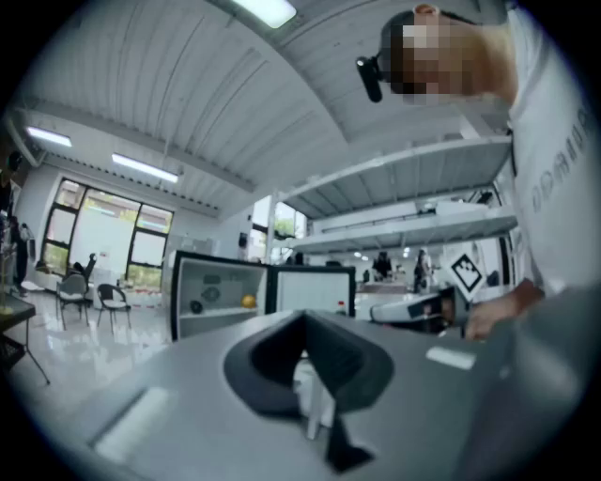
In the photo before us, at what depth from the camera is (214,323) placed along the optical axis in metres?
0.578

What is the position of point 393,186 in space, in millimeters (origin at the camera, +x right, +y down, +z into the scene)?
(692, -408, 921)

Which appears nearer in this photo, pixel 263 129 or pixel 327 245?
pixel 327 245

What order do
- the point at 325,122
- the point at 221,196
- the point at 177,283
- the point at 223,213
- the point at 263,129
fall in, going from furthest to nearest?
the point at 223,213 → the point at 221,196 → the point at 263,129 → the point at 325,122 → the point at 177,283

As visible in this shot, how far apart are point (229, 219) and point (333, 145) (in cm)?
361.2

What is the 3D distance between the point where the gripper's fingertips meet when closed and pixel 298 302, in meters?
0.556

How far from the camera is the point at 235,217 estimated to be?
4.198 metres

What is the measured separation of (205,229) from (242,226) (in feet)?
3.967

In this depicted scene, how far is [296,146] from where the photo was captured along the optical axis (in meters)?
1.752

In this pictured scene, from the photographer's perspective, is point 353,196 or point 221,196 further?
point 221,196

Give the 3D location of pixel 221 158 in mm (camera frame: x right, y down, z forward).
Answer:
(-1290, -1318, 1902)

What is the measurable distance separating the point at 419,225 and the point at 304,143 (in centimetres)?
176.8

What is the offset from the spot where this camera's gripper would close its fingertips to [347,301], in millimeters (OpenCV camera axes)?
(209, 233, 512)

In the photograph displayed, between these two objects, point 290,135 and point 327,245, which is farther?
point 290,135

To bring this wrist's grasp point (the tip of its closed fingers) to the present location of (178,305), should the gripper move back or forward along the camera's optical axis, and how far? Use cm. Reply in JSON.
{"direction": "forward", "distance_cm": 24.4}

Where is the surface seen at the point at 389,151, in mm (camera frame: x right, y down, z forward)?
(1065, -1087, 1404)

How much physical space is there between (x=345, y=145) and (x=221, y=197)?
2936 mm

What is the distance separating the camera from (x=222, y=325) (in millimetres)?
607

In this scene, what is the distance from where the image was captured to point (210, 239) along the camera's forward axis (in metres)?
3.269

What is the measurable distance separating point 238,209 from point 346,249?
9.400 ft

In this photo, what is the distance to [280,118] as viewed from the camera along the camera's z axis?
1.332 metres

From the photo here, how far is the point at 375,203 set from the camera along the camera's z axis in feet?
4.017

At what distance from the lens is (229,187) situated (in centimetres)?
269.1

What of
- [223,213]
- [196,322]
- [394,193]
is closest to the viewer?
[196,322]

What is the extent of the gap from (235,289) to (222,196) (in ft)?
10.129

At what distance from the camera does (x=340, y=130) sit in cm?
131.0

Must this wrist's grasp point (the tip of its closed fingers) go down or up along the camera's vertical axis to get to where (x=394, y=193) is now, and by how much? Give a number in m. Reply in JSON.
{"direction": "up", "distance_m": 0.440}
